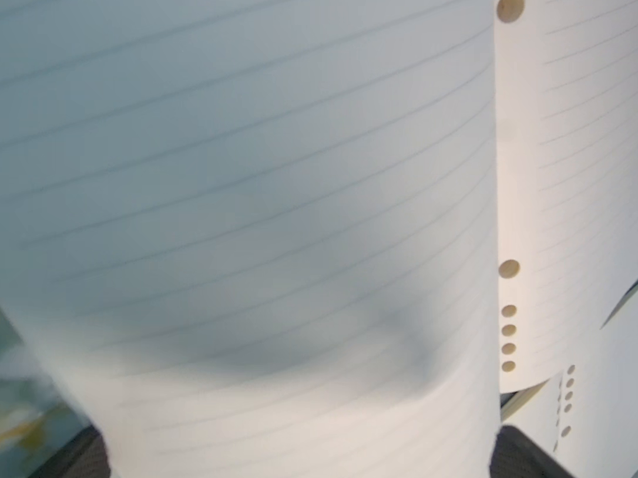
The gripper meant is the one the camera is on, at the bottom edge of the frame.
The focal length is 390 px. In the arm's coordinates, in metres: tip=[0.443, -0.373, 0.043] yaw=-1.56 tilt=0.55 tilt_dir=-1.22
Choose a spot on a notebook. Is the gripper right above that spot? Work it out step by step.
Notebook: pixel (270, 136)
Spot straight below the gripper: (251, 391)
Offset right in the picture ≈ 0.000 m
Offset up in the picture ≈ 0.069 m
Picture right, in the arm's axes = (cos(yaw), sin(yaw)) = (cos(-1.56), sin(-1.56)) = (0.011, -1.000)
Picture up, in the arm's axes = (-sin(yaw), cos(yaw)) = (1.000, 0.011)
Move = offset right · picture right + offset up · picture up = 0.000 · (0.011, -1.000) + 0.069 · (1.000, 0.011) = (0.069, 0.001) m
Goal = tip + move = (0.443, -0.373) + (0.069, 0.001) = (0.512, -0.372) m
Length of the move = √(0.069² + 0.001²) = 0.069 m
Lined up (within 0.02 m)? 0.069 ≥ 0.02, so no
